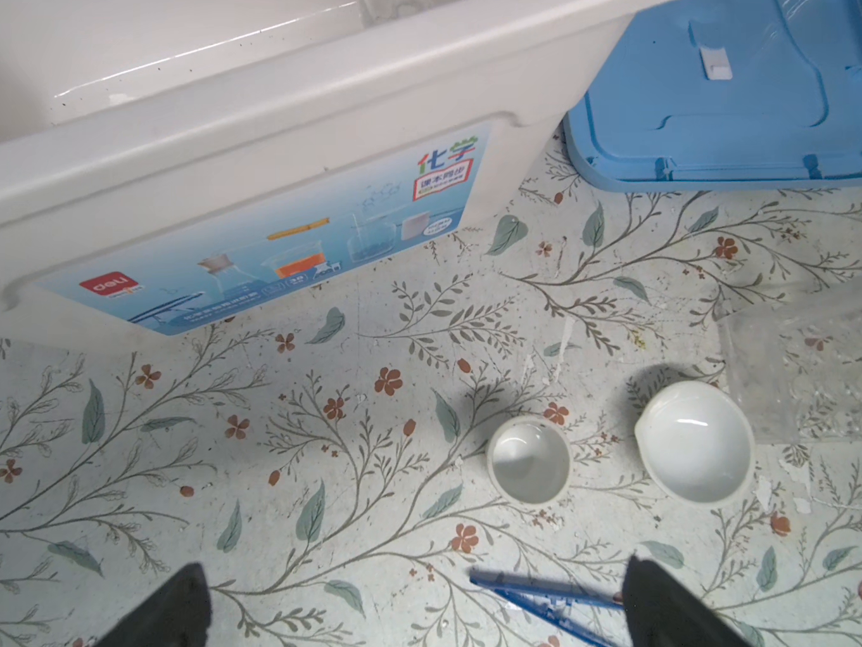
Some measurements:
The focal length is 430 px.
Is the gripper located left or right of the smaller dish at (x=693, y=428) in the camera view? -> Left
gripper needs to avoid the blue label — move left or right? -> Right
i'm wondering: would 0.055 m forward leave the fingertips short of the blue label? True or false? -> True
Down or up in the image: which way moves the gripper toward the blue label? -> Up
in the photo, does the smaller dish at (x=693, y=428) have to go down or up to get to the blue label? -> Up
